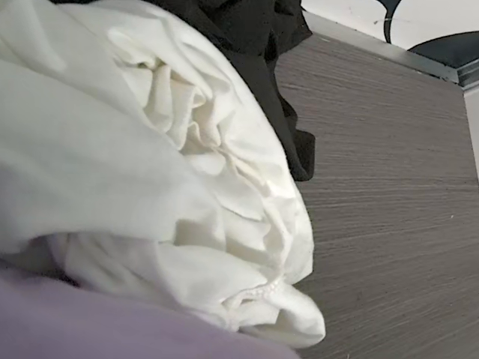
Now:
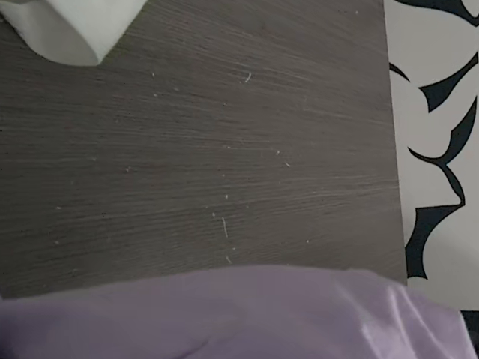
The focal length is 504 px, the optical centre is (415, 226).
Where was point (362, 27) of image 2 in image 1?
[458, 227]
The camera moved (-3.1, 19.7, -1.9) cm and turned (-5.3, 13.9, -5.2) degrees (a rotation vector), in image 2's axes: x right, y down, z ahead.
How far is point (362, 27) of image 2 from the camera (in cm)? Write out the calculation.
In image 1: (458, 227)
Lens distortion: small, but non-square pixels can throw off triangulation
Estimated depth: about 71.2 cm
